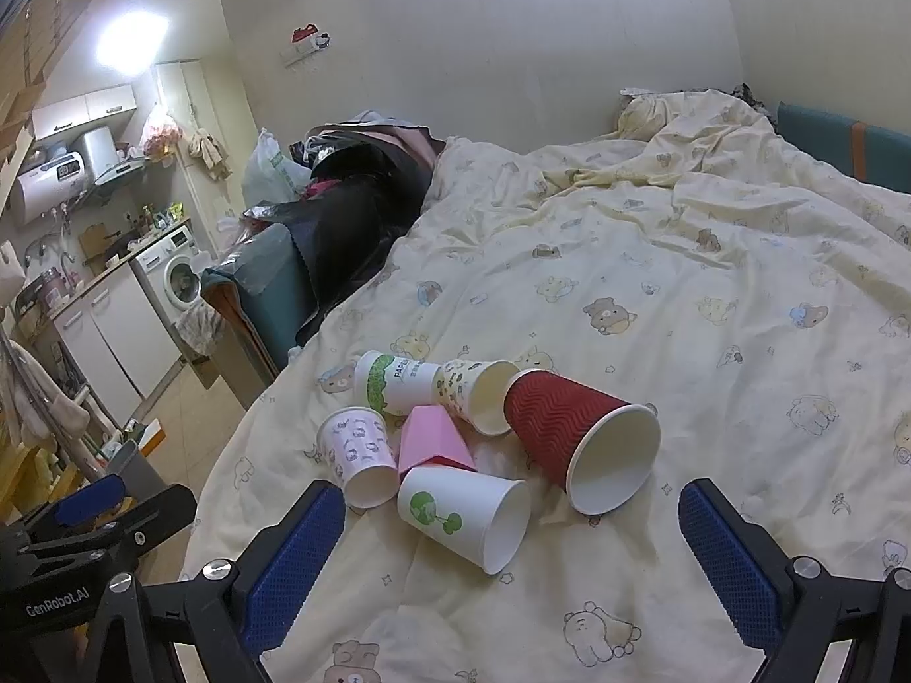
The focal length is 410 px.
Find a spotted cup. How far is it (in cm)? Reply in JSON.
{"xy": [475, 391], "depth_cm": 35.0}
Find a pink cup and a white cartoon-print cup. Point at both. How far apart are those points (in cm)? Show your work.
Pink cup: pixel (433, 440), depth: about 31.6 cm
White cartoon-print cup: pixel (357, 457), depth: about 31.3 cm
Offset in the image plane: about 6.7 cm
Depth offset = 31.6 - 31.3 = 0.3 cm
Total distance = sqrt(offset in the image plane^2 + depth offset^2) = sqrt(6.7^2 + 0.3^2) = 6.7 cm
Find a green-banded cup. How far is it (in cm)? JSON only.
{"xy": [393, 384], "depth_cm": 38.5}
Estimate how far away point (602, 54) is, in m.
1.176
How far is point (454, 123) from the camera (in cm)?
134.2
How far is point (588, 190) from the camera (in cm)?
94.0
